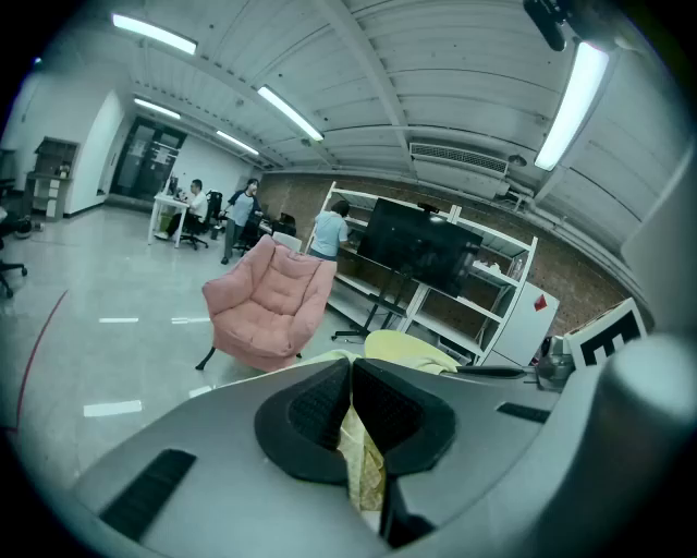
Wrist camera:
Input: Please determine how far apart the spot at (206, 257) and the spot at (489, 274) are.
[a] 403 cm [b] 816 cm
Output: [a]
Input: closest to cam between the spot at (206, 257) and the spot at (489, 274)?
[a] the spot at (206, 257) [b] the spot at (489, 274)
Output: [b]
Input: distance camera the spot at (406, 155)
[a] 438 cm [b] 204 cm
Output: [b]
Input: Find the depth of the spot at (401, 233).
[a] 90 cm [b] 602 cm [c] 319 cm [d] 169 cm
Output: [d]
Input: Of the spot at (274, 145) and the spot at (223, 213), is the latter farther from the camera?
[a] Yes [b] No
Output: [a]
